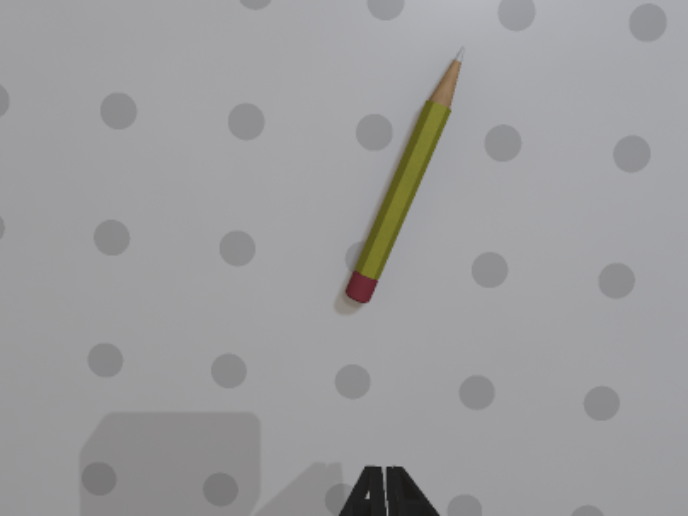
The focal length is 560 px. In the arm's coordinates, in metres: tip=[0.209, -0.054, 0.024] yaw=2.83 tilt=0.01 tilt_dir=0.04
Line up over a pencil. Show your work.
Pencil: pixel (404, 186)
Where the gripper would land: (374, 368)
Error right in the image ≈ 0.009 m
Error up in the image ≈ 0.072 m
Image right, in the arm's axes = (cos(yaw), sin(yaw)) = (cos(2.83), sin(2.83)) = (-0.952, 0.307)
Image up, in the arm's axes = (-sin(yaw), cos(yaw)) = (-0.307, -0.952)
Move = error right × image right + error up × image up = 0.009 × (-0.952, 0.307) + 0.072 × (-0.307, -0.952) = (-0.031, -0.066) m
New position = tip + move = (0.209, -0.054) + (-0.031, -0.066) = (0.178, -0.120) m
Length of the move = √((-0.031)² + (-0.066)²) = 0.073 m
Lined up already (within 0.02 m)? 0.073 ≥ 0.02, so no
